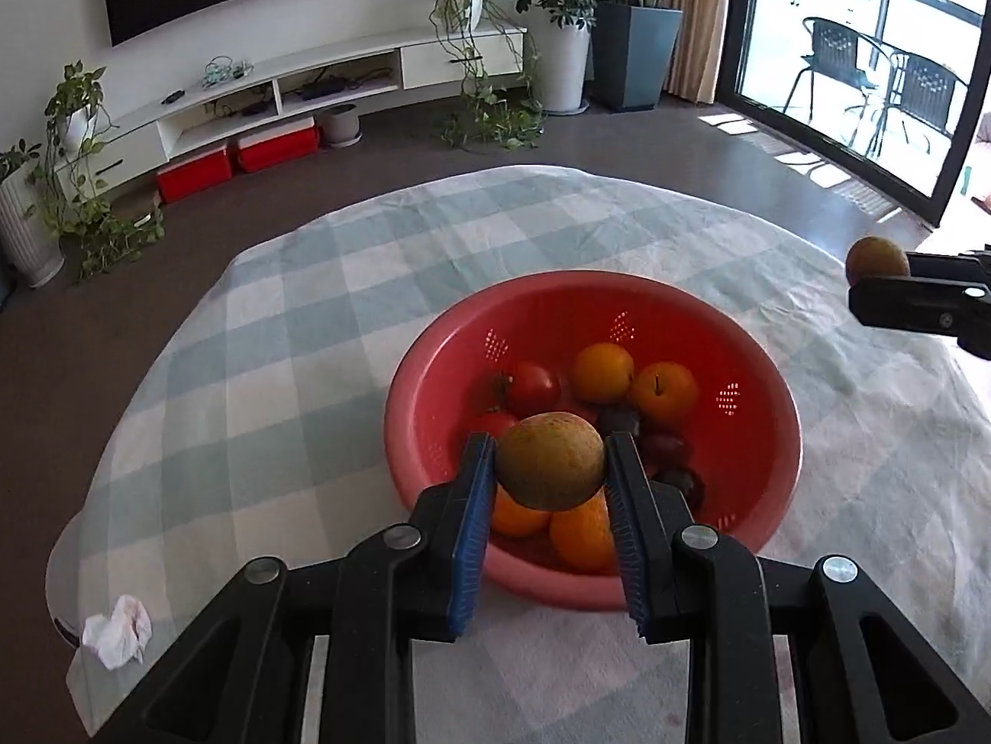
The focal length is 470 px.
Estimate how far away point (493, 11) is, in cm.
171.8
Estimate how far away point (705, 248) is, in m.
0.419
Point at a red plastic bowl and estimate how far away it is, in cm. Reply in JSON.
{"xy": [744, 429], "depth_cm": 23.3}
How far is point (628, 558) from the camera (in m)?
0.089
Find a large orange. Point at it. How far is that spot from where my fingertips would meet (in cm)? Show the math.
Where the fingertips would meet: at (547, 450), depth: about 13.1 cm
Large orange: at (603, 370), depth: about 26.9 cm
Forward = object depth - fingertip depth = 26.9 - 13.1 = 13.8 cm
Right of the fingertips: about 3.2 cm
Down from the fingertips: about -1.0 cm
Distance = sqrt(forward^2 + right^2 + down^2) = sqrt(13.8^2 + 3.2^2 + (-1.0)^2) = 14.2 cm
